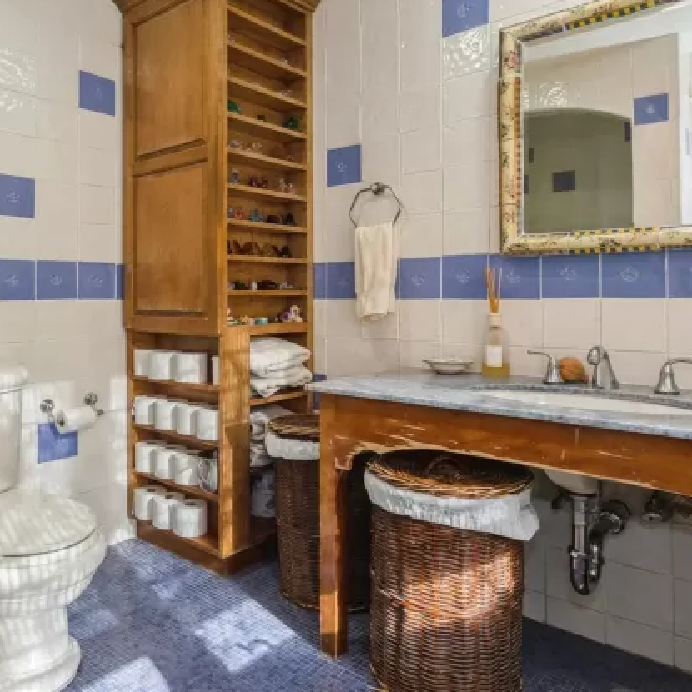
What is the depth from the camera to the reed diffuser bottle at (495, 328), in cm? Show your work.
Opposite edges: (495, 270), (495, 377)
Actual size across the view ≈ 32.1 cm
Size in the image = 377 - 270 = 107 px
Focal length ≈ 620 px
Depth = focal length · actual size / size in the image = 620 · 32.1 / 107 = 186.0 cm
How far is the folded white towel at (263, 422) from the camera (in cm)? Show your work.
Opposite edges: (251, 442), (287, 409)
Actual size across the view ≈ 17.8 cm
Size in the image = √((287 - 251)² + (442 - 409)²) = 49 px
Depth = focal length · actual size / size in the image = 620 · 17.8 / 49 = 225.2 cm
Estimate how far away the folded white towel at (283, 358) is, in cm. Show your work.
Opposite edges: (249, 357), (310, 357)
Actual size across the view ≈ 22.2 cm
Size in the image = 310 - 249 = 61 px
Depth = focal length · actual size / size in the image = 620 · 22.2 / 61 = 225.6 cm
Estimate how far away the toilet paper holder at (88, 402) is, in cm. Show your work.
Opposite edges: (40, 408), (99, 399)
Actual size across the view ≈ 22.4 cm
Size in the image = √((99 - 40)² + (408 - 399)²) = 60 px
Depth = focal length · actual size / size in the image = 620 · 22.4 / 60 = 231.5 cm
